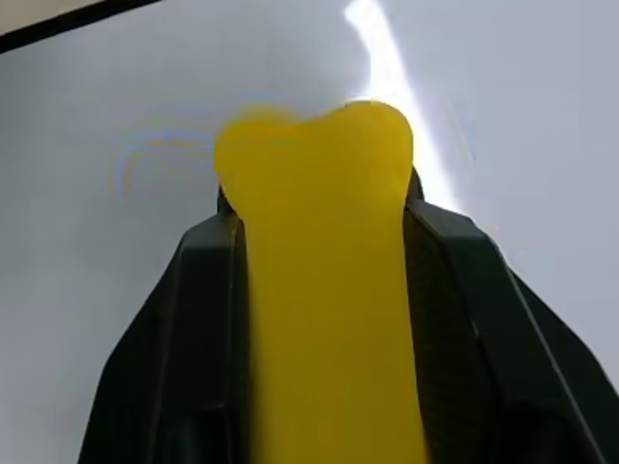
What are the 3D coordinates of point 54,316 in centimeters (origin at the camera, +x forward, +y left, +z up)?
(11.8, 4.7, -1.6)

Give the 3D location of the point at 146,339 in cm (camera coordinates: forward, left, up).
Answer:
(7.1, 1.8, -1.2)

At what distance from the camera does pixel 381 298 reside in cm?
8.9

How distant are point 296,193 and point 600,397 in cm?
4.6

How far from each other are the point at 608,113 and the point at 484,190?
0.087ft

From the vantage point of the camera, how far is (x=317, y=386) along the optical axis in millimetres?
83

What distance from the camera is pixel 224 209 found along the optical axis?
3.80 inches

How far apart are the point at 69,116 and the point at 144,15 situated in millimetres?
27

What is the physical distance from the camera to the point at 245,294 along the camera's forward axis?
3.30 inches

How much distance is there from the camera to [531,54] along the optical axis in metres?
0.12

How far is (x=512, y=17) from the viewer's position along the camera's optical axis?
4.88 inches

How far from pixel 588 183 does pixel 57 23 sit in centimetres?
11.1

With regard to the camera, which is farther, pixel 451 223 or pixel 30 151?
pixel 30 151

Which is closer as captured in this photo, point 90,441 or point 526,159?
point 90,441

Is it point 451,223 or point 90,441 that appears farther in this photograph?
point 451,223

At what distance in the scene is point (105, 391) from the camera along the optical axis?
65 mm

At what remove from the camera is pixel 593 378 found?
0.07 metres
